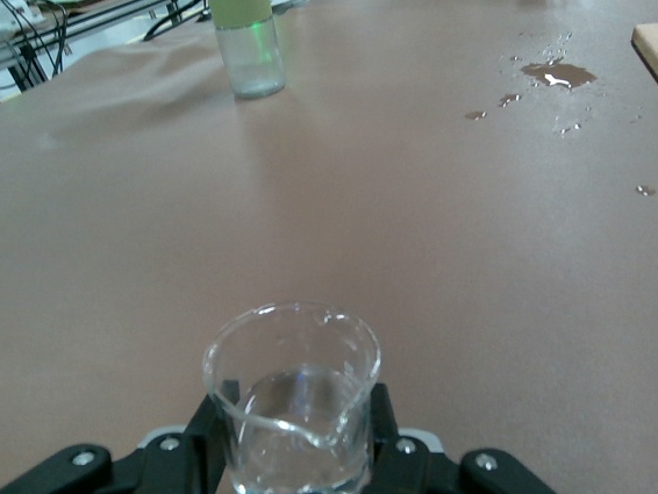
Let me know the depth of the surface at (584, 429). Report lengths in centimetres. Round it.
18 cm
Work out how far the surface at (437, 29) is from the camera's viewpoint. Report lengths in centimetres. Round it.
69 cm
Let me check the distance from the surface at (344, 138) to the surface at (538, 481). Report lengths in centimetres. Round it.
37 cm
